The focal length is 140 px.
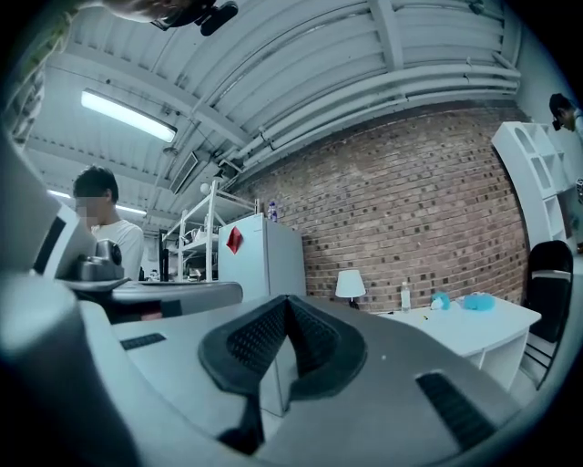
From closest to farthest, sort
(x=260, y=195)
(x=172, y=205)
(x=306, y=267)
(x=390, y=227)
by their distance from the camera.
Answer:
(x=390, y=227), (x=306, y=267), (x=260, y=195), (x=172, y=205)

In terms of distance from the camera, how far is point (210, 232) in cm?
109.3

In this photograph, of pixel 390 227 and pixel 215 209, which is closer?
pixel 390 227

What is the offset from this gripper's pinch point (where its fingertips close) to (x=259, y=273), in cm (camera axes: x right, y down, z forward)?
(-18.1, 20.1, 67.4)

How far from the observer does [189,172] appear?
176.4 centimetres

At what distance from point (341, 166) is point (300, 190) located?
494 millimetres

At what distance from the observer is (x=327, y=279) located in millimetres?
1150

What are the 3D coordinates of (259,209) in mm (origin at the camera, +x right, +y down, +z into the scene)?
(-397, -263, 1674)

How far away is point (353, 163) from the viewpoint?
1172 millimetres

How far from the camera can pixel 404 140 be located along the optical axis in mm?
912

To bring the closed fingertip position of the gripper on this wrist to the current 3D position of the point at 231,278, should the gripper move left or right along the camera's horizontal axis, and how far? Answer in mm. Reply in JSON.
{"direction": "left", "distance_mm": 417}

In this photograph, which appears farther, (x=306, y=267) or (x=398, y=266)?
(x=306, y=267)

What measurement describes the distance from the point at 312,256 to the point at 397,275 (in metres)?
0.732

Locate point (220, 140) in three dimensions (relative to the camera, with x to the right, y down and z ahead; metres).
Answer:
(-1.019, -1.302, 1.659)

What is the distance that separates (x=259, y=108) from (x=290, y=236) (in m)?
1.559

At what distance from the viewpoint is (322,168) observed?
1.354 m

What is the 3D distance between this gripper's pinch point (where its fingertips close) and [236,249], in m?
0.891

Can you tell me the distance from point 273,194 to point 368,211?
1.105 meters

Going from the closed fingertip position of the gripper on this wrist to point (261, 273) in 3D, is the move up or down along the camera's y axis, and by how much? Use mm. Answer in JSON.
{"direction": "down", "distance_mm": 197}

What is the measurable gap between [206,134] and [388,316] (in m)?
2.801

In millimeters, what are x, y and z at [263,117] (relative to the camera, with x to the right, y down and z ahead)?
(-342, -1425, 1420)

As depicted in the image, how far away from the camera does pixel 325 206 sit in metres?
1.272

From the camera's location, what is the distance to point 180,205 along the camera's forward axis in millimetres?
3158

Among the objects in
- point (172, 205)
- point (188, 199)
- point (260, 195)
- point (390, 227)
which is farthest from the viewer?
point (172, 205)

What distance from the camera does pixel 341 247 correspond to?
1.136 metres

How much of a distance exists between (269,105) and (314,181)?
3.573 ft

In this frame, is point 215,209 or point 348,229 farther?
point 215,209
